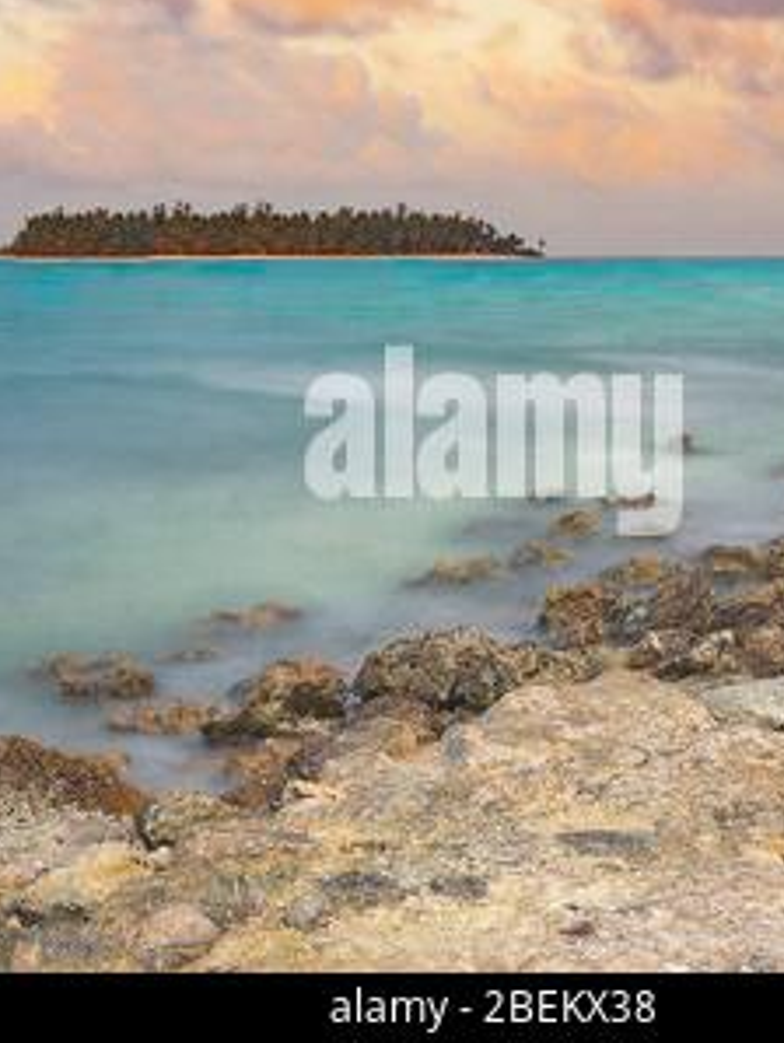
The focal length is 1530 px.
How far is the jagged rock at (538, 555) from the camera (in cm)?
953.9
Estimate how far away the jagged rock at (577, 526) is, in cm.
1027.0
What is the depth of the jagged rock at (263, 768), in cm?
581.6
